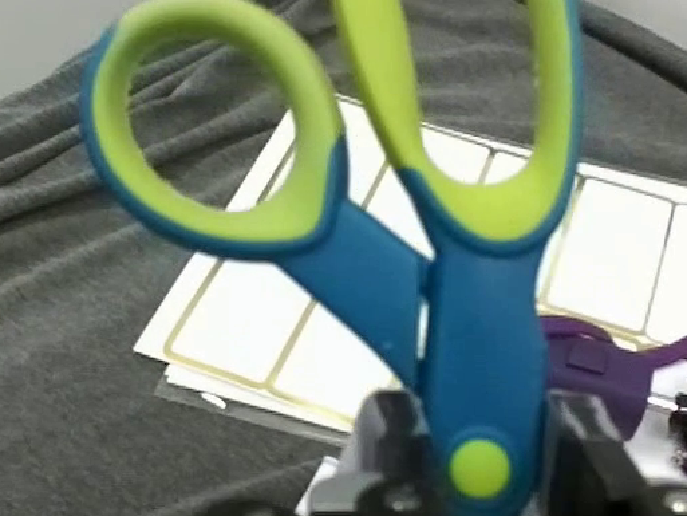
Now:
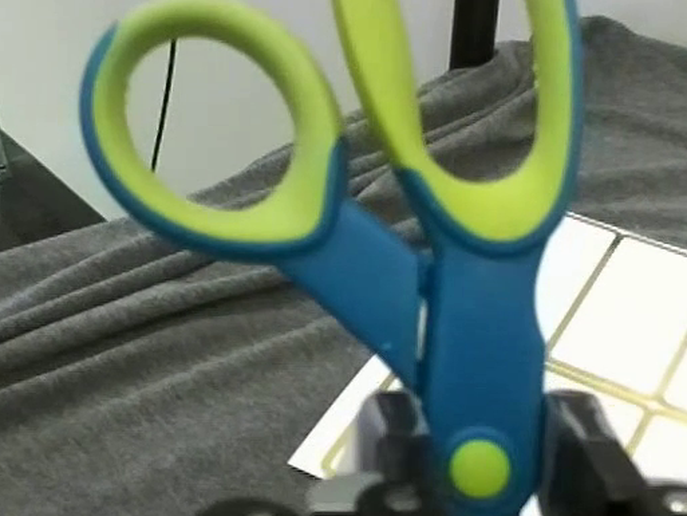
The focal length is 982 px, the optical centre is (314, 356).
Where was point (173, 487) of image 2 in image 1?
[30, 380]
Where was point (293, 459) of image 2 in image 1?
[138, 345]
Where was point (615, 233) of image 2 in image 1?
hidden
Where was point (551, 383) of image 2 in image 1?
hidden
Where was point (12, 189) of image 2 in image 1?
out of view
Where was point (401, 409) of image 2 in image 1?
on the gripper
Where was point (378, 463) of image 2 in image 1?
on the gripper
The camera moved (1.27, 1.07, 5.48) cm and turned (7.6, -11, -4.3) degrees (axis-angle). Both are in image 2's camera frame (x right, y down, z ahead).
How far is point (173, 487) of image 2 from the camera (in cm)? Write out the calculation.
In image 1: (30, 380)
Lens distortion: small
Without the rotation = (30, 380) rotated by (-7.6, 11, 4.3) degrees = (218, 495)
Parallax in x = 218 - 173 = 45 px
Pixels from centre = 218 - 314 = -96 px
Depth = (focal length · move right - pixels from centre · move ahead) / parallax = (982 · 1.27 - (-96) · 5.48) / 45 = (1247.14 - (-526.08)) / 45 = 1773.22 / 45 = 39.4 cm
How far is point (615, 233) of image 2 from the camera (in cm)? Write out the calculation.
In image 1: hidden, so can't triangulate
Estimated depth ≈ 50.5 cm
